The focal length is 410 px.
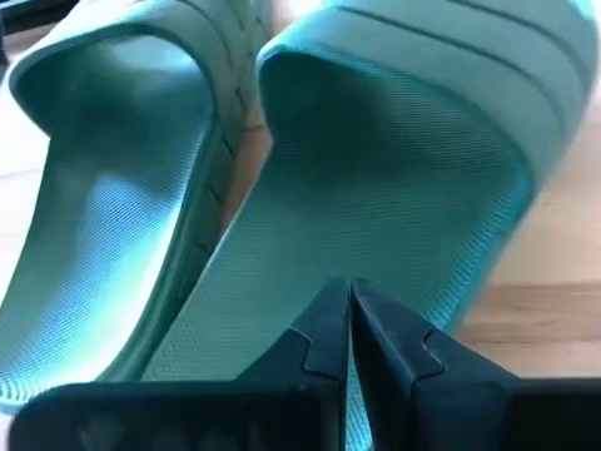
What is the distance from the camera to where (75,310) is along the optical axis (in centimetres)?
15.3

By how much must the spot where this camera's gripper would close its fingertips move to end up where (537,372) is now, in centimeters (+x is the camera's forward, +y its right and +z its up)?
(1.5, 5.9, -2.8)

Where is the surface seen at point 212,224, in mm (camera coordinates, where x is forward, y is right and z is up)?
(173, -37, 0)

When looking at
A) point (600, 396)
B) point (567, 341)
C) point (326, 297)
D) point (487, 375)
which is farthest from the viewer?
point (567, 341)

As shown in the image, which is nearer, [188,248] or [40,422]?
[40,422]

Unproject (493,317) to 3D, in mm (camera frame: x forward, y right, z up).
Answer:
(135, 66, -31)

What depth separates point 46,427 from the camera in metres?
0.036

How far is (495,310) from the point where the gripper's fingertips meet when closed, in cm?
5.9

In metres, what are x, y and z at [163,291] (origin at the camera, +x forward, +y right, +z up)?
(0.146, -0.048, -0.023)

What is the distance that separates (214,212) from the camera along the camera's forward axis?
0.574ft

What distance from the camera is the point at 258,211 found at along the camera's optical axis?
0.158 meters

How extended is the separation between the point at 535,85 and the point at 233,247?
0.376 feet

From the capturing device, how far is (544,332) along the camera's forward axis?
12.8 cm

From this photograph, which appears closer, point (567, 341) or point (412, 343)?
point (412, 343)

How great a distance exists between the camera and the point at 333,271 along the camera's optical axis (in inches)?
5.59

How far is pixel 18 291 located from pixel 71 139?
7.3cm

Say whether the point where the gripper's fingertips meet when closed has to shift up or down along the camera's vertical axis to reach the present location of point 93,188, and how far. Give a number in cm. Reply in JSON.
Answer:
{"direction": "up", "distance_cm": 3.5}

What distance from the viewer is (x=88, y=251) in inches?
6.50

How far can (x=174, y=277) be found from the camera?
149mm

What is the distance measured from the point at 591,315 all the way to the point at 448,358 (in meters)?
0.094

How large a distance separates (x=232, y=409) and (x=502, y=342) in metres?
0.123

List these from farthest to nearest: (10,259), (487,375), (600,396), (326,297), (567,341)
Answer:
(10,259)
(567,341)
(326,297)
(487,375)
(600,396)

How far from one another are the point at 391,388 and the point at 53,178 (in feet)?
0.600

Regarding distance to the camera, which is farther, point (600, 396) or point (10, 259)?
point (10, 259)

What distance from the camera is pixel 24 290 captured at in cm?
16.3

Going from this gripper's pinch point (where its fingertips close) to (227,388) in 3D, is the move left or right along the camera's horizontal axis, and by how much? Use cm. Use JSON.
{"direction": "left", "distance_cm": 2.2}
